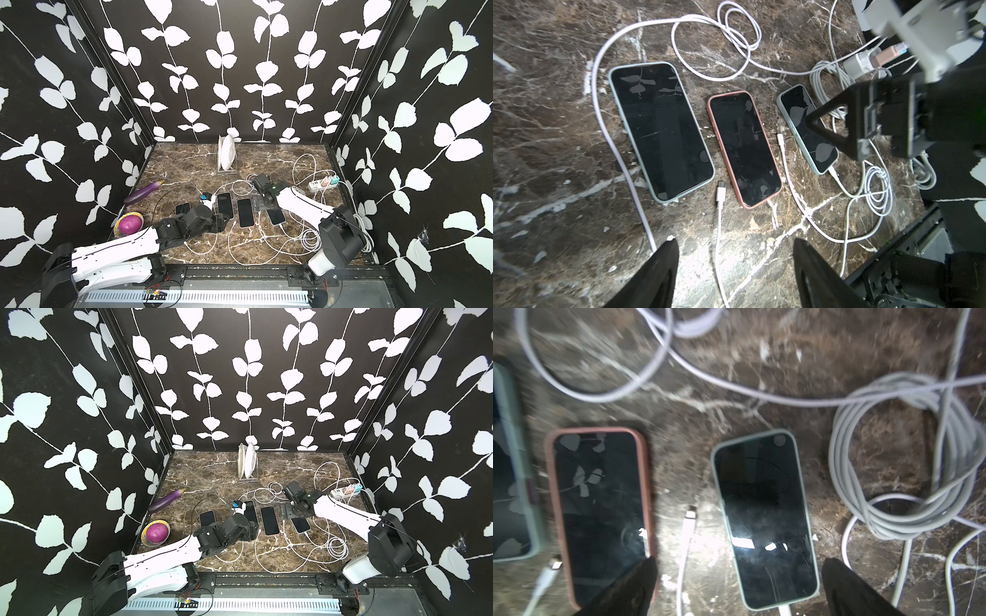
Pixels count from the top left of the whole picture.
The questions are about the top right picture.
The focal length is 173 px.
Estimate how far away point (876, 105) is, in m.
0.16
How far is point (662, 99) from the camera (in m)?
0.21
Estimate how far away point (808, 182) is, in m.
0.29
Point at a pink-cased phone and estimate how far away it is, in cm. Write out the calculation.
Location: (743, 148)
Edges: (726, 93), (763, 202)
Apparent span = √((763 - 726)² + (202 - 93)²) = 115 px
Real span ≈ 15.2 cm
Depth = focal length · real span / apparent span = 173 · 15.2 / 115 = 22.9 cm
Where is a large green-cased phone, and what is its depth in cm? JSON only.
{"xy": [661, 131], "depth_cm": 19.9}
